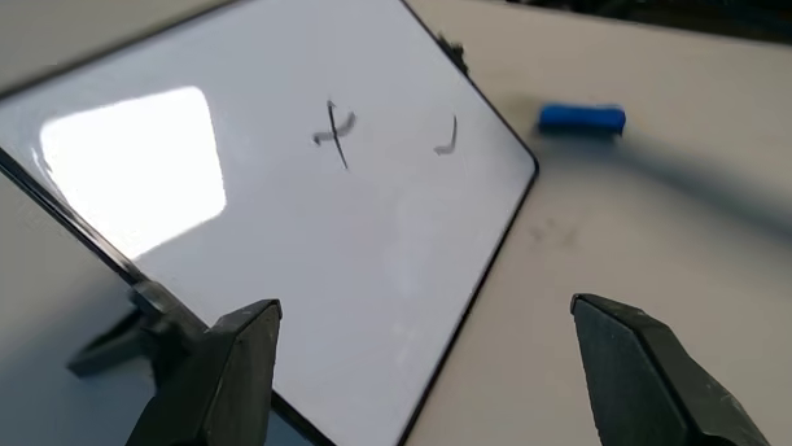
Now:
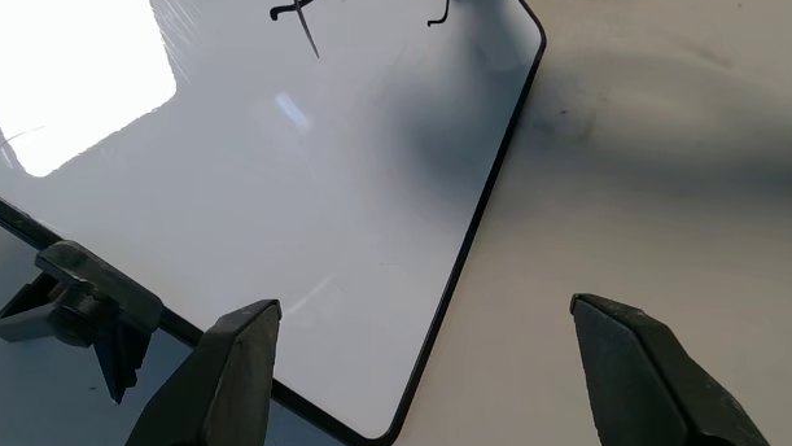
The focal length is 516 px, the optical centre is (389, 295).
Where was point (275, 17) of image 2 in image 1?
[318, 142]
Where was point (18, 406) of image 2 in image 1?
[82, 430]
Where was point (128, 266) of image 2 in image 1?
[192, 306]
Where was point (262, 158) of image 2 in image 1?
[296, 240]
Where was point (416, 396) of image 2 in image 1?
[409, 441]
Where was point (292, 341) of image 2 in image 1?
[307, 378]
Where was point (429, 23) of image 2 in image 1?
[438, 152]
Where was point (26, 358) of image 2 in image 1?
[93, 394]
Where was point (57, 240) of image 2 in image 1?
[147, 281]
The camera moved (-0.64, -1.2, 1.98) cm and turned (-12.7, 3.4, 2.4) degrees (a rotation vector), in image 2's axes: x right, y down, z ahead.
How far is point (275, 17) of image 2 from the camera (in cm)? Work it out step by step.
Match in image 1: (318, 142)
Lens distortion: small
Corrected for the turn = (318, 142) rotated by (12.7, -3.4, -2.4) degrees = (268, 8)
Parallax in y = 8 - 17 = -9 px, too small to triangulate
Depth by eye ≈ 8.6 cm
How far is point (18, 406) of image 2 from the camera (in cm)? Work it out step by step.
Match in image 1: (82, 430)
Lens distortion: small
Corrected for the turn = (82, 430) rotated by (12.7, -3.4, -2.4) degrees = (55, 329)
Parallax in y = 329 - 406 = -77 px
Pixels from centre = 329 - 295 = 34 px
Depth = (focal length * move down - pixels from centre * move ahead) / parallax = (516 * (-1.2) - 34 * 1.98) / (-77) = (-619.2 - 67.32) / (-77) = -686.52 / (-77) = 8.9 cm
